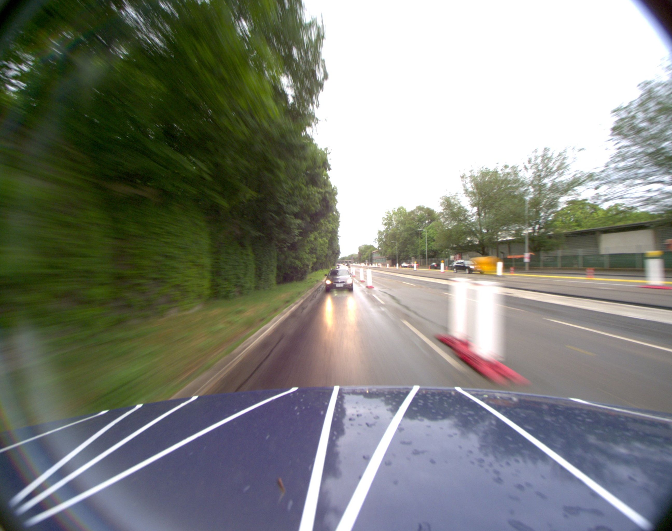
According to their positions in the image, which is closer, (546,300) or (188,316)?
(188,316)

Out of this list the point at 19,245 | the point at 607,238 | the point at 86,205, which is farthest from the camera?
the point at 607,238

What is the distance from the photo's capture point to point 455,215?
44.7 m

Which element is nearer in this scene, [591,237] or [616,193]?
[616,193]

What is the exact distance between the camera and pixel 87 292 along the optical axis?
4.79 metres

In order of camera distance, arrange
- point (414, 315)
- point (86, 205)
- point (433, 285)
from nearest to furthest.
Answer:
point (86, 205)
point (414, 315)
point (433, 285)

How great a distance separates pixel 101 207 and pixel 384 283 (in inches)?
746

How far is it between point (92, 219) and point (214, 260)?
20.7 feet

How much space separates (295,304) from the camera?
1000 cm

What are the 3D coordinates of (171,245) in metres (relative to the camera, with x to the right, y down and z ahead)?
(-5.19, -0.72, 7.39)

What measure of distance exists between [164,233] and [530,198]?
40620mm

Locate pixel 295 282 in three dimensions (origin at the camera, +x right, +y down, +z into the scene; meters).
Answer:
(-4.04, 1.40, 22.60)

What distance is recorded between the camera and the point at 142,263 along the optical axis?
6770 millimetres

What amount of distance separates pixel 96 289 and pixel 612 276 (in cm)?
3235

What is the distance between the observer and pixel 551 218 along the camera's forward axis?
3048 cm

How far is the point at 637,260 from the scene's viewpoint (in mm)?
21347

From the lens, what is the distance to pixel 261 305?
883cm

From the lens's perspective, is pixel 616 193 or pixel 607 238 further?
pixel 607 238

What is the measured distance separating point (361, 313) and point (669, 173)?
90.5ft

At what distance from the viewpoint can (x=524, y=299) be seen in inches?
417

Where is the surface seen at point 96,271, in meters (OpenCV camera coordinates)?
(-5.02, 0.08, 4.92)

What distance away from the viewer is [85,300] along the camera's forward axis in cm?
460

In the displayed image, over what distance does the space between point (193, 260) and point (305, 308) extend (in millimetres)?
4413
